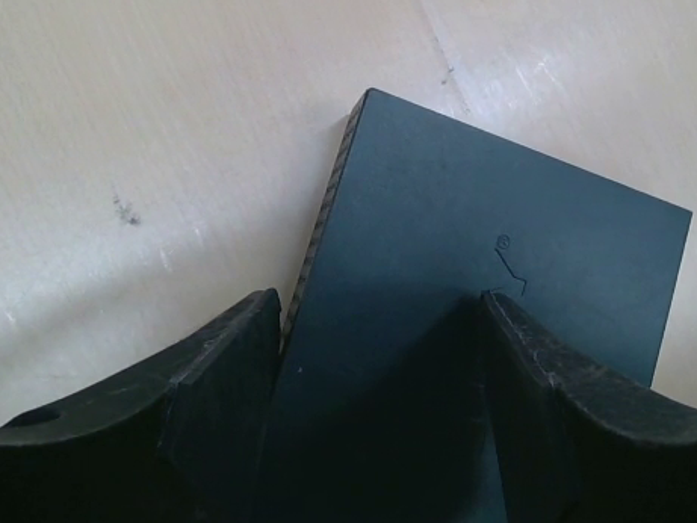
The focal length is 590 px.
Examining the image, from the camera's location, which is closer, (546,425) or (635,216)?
(546,425)

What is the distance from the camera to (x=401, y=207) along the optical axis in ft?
0.464

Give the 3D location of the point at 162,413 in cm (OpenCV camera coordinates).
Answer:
(-2.5, 2.0, 8.2)

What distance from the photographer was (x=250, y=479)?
12.4cm

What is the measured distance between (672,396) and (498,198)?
0.322 ft

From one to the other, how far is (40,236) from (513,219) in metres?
0.119

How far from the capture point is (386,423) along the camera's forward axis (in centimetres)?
14.1

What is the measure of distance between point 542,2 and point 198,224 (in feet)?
0.406

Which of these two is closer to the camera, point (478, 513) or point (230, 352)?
point (230, 352)

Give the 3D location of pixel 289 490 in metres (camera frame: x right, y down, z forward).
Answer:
(-0.013, 0.052, 0.138)

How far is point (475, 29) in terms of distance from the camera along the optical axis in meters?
0.173

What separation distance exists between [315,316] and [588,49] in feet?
0.404

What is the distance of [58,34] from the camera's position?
155 mm

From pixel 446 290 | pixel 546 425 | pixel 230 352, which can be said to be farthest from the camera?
pixel 446 290

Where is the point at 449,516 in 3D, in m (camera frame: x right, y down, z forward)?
(0.025, 0.062, 0.145)

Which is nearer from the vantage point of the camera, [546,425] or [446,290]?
[546,425]

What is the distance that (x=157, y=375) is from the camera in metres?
0.095

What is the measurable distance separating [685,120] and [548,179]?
0.076 metres

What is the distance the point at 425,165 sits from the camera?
14.3cm

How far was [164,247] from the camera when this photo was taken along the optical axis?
160 millimetres

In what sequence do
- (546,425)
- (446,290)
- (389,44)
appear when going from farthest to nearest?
(389,44) > (446,290) > (546,425)

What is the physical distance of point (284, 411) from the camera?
5.40 inches

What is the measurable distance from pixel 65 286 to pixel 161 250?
0.080 ft
